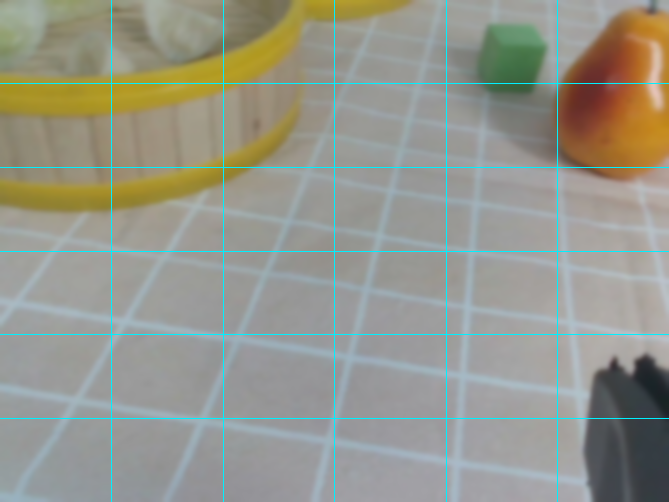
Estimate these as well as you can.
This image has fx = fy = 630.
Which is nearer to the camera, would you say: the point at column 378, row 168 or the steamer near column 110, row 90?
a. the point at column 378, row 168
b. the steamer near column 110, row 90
b
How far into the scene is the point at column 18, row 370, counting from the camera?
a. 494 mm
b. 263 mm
b
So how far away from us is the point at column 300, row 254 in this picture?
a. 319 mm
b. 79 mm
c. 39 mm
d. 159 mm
a
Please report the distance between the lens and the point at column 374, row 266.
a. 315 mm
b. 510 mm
a
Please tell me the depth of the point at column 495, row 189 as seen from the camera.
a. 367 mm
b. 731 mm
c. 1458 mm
a
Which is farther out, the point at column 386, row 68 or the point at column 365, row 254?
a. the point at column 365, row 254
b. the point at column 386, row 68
b
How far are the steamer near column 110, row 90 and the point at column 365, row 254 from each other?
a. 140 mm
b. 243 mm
a
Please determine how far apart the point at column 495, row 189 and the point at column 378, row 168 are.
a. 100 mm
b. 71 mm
b
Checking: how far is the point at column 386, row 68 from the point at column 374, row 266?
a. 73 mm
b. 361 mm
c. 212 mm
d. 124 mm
c
